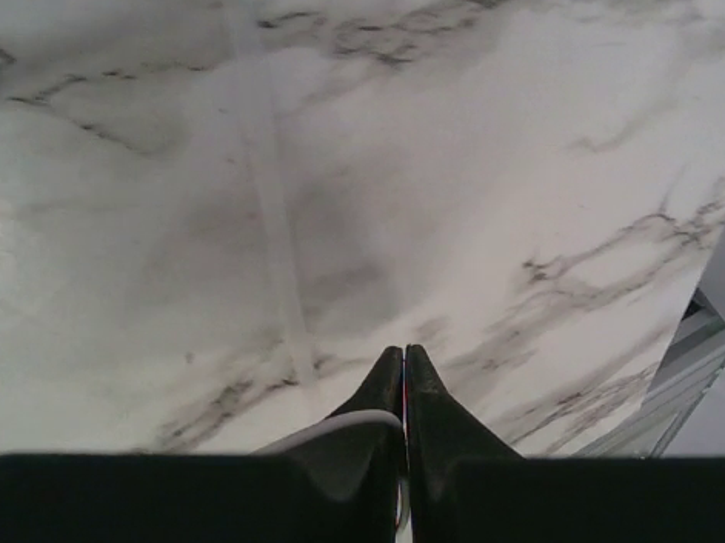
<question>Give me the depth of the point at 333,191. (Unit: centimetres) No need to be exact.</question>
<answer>12</answer>
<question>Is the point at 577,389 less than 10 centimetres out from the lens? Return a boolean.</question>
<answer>False</answer>
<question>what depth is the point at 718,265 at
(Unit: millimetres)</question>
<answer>357</answer>
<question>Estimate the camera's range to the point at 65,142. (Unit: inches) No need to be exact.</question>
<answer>3</answer>
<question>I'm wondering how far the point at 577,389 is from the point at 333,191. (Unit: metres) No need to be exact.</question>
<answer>0.19</answer>
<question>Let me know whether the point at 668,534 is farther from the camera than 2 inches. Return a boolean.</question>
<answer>False</answer>
